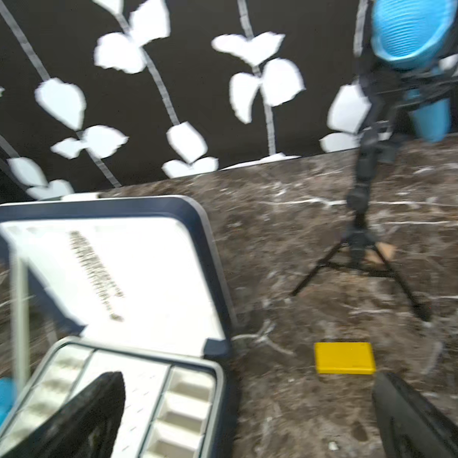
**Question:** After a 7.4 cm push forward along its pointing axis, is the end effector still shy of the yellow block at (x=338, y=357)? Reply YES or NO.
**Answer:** YES

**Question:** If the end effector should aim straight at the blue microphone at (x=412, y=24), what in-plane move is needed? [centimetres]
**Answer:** right 11.6, up 13.1

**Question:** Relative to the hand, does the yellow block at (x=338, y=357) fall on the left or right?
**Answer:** right

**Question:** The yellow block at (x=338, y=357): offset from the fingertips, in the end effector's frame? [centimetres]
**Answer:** right 10.6, down 16.0, forward 14.4

